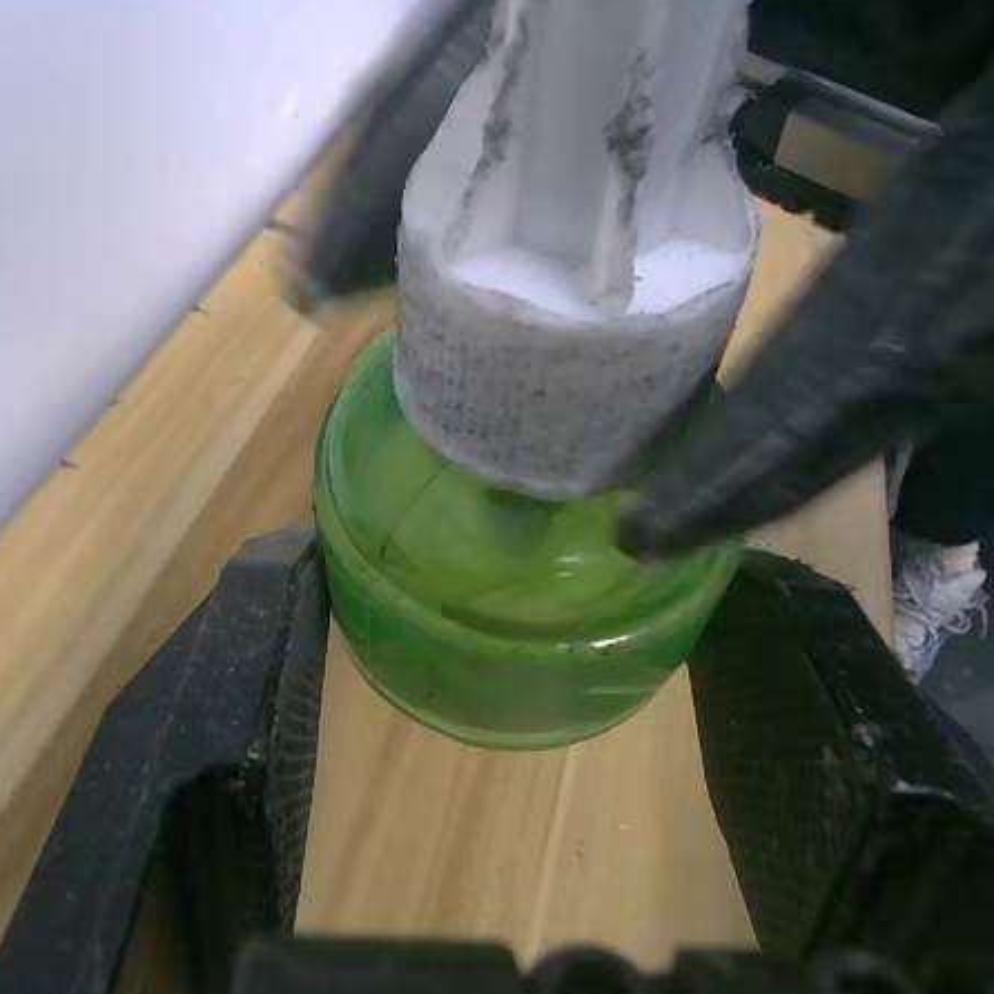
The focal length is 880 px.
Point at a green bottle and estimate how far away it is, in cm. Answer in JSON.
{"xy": [493, 611], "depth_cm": 7.4}
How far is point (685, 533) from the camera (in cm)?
7.0
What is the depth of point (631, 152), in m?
0.06
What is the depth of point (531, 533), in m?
0.07
